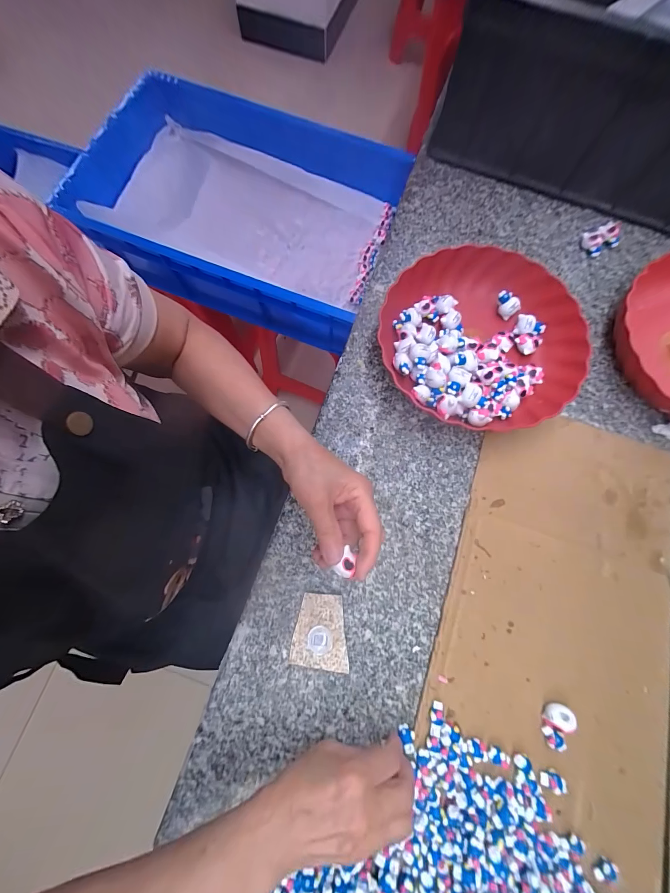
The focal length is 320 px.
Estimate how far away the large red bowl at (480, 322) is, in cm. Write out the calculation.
Edges: (377, 338), (589, 338)
True size ≈ 26.8 cm
Apparent size = 589 - 377 = 212 px
Distance = focal length · true size / apparent size = 320 · 26.8 / 212 = 40.5 cm
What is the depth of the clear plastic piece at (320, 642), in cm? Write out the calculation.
Edges: (319, 625), (319, 655)
True size ≈ 3.2 cm
Apparent size = 655 - 625 = 30 px
Distance = focal length · true size / apparent size = 320 · 3.2 / 30 = 34.1 cm
